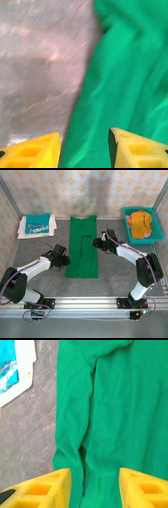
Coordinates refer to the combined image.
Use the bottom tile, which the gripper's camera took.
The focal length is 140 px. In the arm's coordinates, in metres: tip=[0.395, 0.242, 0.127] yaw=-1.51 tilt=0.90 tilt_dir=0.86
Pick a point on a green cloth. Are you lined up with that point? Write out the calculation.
Green cloth: pixel (121, 410)
Going straight down, the gripper lands at: (149, 458)
Gap right in the image: about -0.037 m
Gap up in the image: about 0.066 m
Image right, in the arm's axes = (cos(yaw), sin(yaw)) = (cos(-1.51), sin(-1.51)) = (0.061, -0.998)
Image up, in the arm's axes = (-sin(yaw), cos(yaw)) = (0.998, 0.061)
Move = gap right * image right + gap up * image up = -0.037 * (0.061, -0.998) + 0.066 * (0.998, 0.061) = (0.064, 0.041) m
New position = tip + move = (0.395, 0.242) + (0.064, 0.041) = (0.459, 0.283) m
Distance to move = sqrt(0.064^2 + 0.041^2) = 0.076 m
Lined up (within 0.02 m)? 0.076 >= 0.02, so no
